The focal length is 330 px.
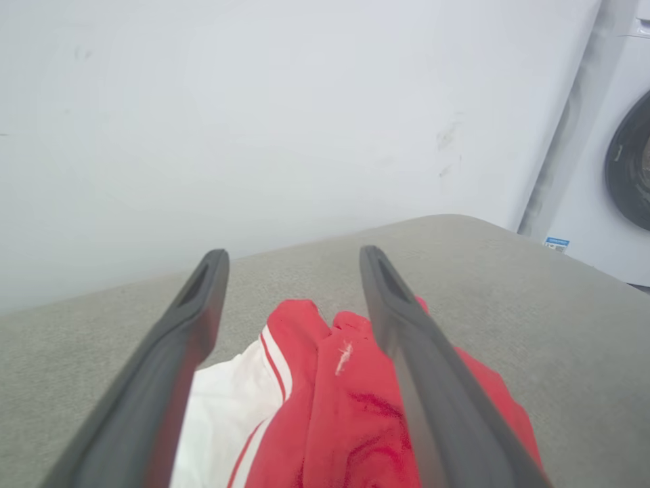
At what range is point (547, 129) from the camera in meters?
0.95

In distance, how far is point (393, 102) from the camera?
661 millimetres

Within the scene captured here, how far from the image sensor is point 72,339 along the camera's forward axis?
28.2 cm

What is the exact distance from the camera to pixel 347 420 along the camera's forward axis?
0.17 metres

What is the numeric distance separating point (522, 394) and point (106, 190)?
54.7 centimetres

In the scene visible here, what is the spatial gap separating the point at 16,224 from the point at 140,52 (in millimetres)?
284

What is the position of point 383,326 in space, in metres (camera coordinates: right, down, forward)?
(0.014, 0.020, 0.084)

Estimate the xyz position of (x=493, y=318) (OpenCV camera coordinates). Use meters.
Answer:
(0.177, 0.078, 0.358)

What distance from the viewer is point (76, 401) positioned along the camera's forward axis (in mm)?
231

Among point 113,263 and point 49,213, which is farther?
point 113,263

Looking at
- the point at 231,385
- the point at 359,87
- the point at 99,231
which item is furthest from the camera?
the point at 359,87

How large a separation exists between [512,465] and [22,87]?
546 mm

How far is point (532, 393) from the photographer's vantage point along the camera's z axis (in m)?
0.28

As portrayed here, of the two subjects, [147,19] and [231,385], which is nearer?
[231,385]

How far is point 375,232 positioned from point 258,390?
13.09 inches

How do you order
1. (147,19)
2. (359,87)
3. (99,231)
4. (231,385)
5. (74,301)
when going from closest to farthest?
(231,385), (74,301), (147,19), (99,231), (359,87)

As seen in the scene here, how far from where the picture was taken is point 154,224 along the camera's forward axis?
20.26 inches

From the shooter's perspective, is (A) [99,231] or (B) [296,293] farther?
(A) [99,231]

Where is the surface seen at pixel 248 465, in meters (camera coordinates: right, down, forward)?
(-0.043, 0.125, 0.186)

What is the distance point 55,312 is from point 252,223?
33.9 cm

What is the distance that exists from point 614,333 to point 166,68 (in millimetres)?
632

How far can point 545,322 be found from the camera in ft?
1.19

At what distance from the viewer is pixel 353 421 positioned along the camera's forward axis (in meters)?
0.17
